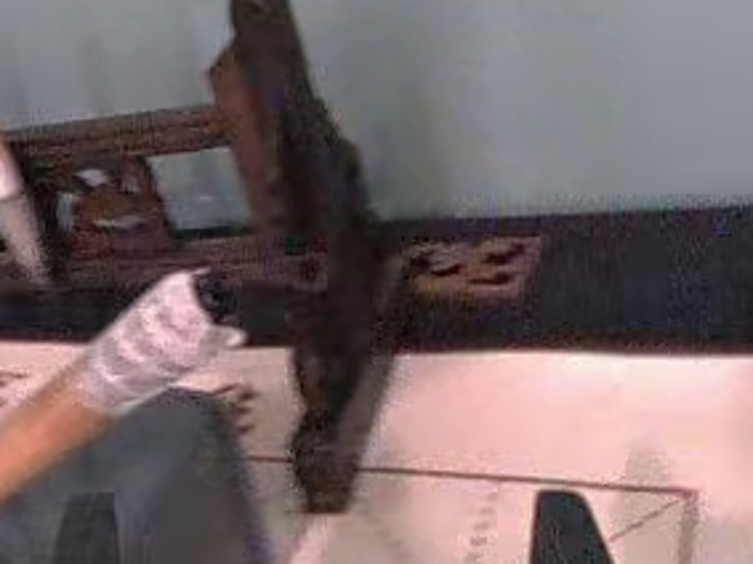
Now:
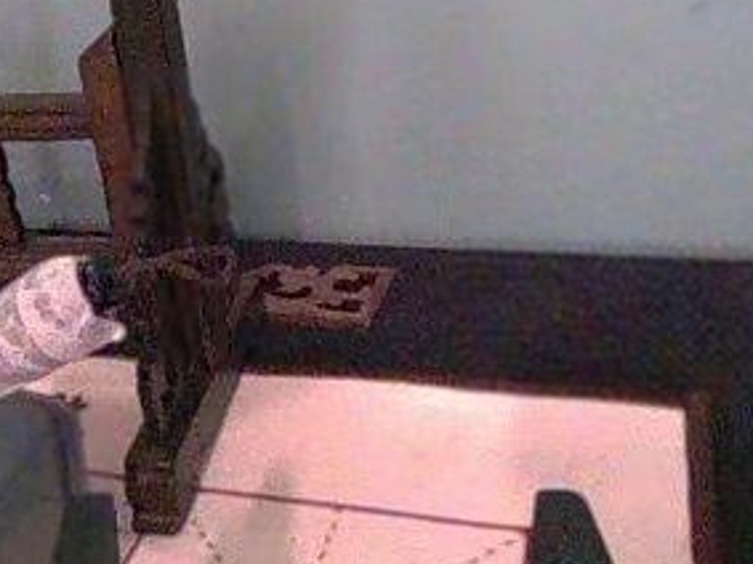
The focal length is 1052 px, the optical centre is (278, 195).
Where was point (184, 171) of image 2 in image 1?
[318, 168]
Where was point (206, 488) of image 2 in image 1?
[367, 466]
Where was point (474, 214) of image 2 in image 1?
[623, 175]
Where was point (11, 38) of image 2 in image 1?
[155, 52]
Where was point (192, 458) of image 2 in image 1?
[352, 440]
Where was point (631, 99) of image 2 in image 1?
out of view
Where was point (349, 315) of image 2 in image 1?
[500, 288]
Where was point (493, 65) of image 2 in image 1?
[625, 24]
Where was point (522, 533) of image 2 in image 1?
[684, 495]
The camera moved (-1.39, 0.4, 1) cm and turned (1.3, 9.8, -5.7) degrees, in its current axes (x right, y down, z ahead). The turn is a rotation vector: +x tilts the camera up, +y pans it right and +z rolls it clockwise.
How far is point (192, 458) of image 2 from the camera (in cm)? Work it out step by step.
In image 1: (352, 440)
Lens distortion: small
Without the rotation = (352, 440) rotated by (-1.3, -9.8, 5.7) degrees = (146, 464)
Parallax in x = 146 - 192 = -46 px
Pixels from centre = 146 - 278 = -132 px
Depth = (focal length × move right - pixels from centre × move ahead) / parallax = (1052 × (-1.39) - (-132) × 1) / (-46) = (-1462.28 - (-132)) / (-46) = -1330.28 / (-46) = 28.9 cm
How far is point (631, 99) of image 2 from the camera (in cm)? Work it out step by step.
In image 1: out of view, so can't triangulate
Depth by eye ≈ 35.9 cm
